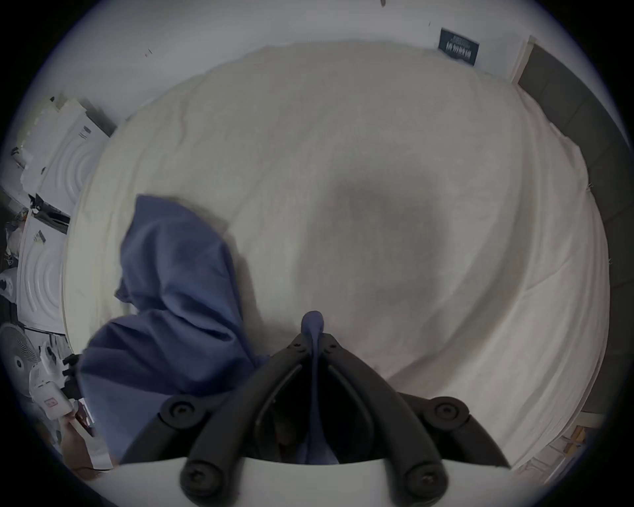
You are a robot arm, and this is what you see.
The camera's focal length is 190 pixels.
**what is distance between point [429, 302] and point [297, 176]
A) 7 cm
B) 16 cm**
B

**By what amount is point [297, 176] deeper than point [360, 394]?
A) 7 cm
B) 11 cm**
B

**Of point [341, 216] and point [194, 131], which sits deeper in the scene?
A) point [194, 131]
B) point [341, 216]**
A

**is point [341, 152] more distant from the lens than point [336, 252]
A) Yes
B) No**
A

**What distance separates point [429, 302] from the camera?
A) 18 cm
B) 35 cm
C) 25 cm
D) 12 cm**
D

